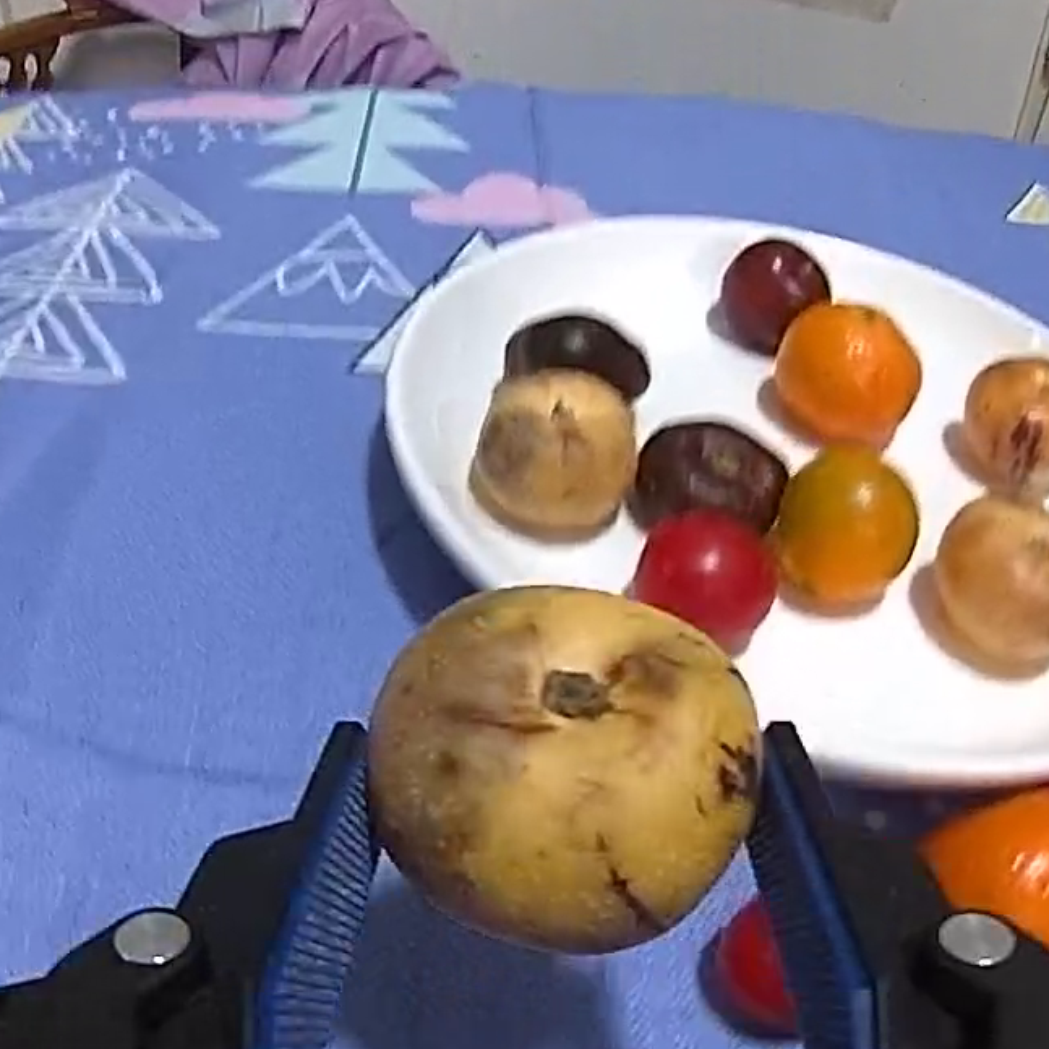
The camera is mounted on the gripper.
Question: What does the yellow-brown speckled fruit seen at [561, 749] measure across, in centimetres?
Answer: Looks like 4.5 cm.

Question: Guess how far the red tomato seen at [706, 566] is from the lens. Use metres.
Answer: That's 0.224 m.

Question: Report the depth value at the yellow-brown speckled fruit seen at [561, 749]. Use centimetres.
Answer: Around 10.4 cm.

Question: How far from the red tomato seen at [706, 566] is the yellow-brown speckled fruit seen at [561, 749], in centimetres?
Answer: It's about 12.5 cm.

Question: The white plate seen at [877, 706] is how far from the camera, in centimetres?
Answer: It's about 23.3 cm away.

